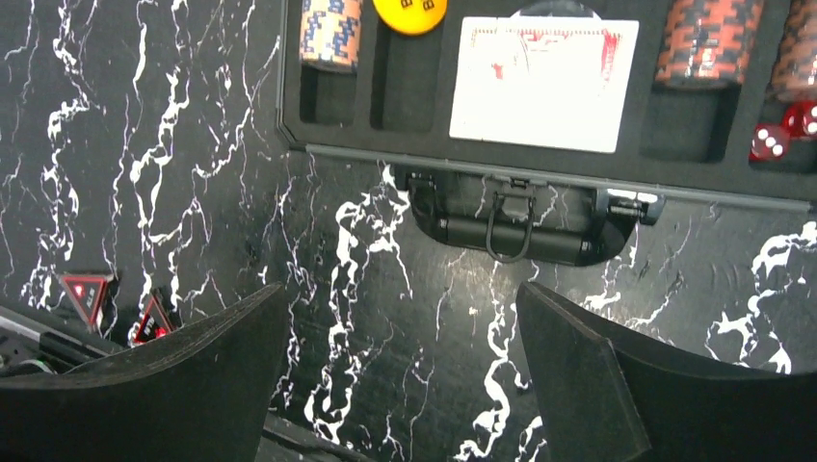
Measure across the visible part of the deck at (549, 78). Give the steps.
Physical size ≈ 9.0 cm
Opposite edges: (456, 67), (625, 87)
Apparent size = √((625 − 456)² + (87 − 67)²) = 170 px
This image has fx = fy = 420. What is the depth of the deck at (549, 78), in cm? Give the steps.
Depth = focal length × physical size ÷ apparent size = 420 × 9.0 ÷ 170 = 22.2 cm
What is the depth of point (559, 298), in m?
0.120
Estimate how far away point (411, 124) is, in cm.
27.8
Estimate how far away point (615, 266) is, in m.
0.286
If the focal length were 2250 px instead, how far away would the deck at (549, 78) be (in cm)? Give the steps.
Depth = focal length × physical size ÷ apparent size = 2250 × 9.0 ÷ 170 = 119.1 cm
